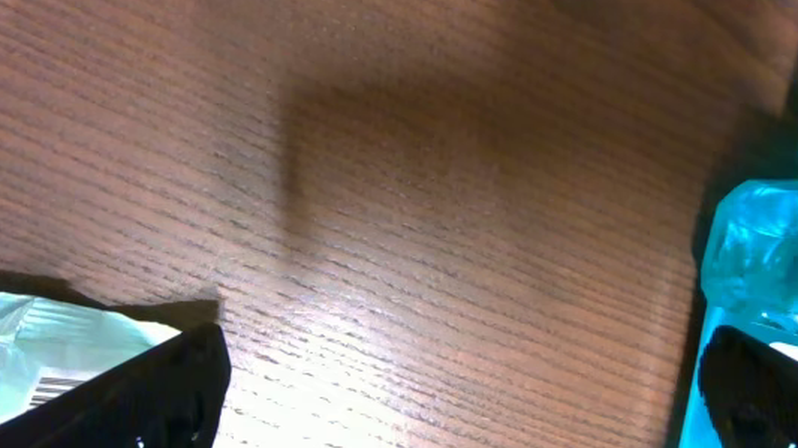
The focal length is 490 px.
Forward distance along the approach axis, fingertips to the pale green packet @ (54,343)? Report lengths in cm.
Along the tool axis, the pale green packet @ (54,343) sits beyond the tool tip by 1.6 cm.
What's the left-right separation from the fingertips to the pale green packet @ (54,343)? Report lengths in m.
Taken left-right from the claw, the pale green packet @ (54,343) is located 0.098 m to the left.
